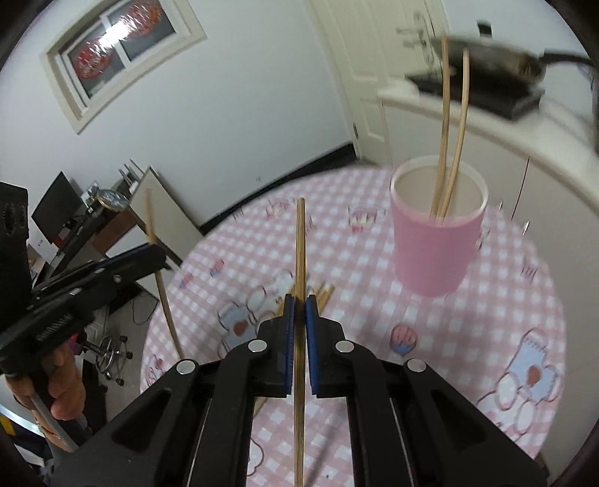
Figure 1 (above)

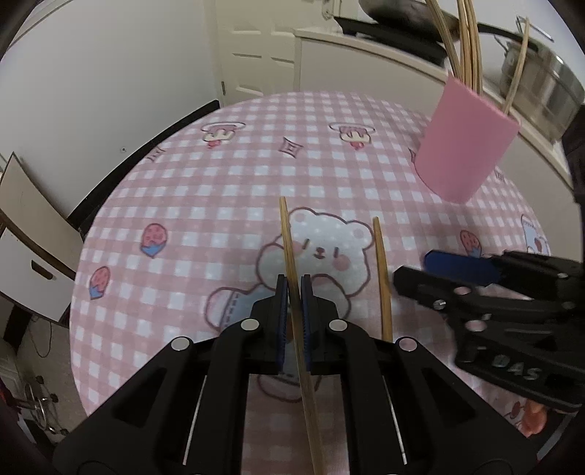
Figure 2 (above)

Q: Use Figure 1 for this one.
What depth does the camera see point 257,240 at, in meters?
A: 0.348 metres
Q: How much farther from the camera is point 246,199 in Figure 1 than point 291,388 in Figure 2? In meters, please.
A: 1.568 metres
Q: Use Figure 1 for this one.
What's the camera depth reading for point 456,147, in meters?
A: 0.147 metres
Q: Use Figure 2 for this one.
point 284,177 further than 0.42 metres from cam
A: No
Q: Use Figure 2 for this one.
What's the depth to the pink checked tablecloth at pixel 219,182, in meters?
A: 0.188 metres
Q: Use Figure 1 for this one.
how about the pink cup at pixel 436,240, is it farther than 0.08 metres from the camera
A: Yes
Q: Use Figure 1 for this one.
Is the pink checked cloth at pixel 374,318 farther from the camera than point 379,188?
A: No
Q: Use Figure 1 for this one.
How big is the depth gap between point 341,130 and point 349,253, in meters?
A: 1.327 metres
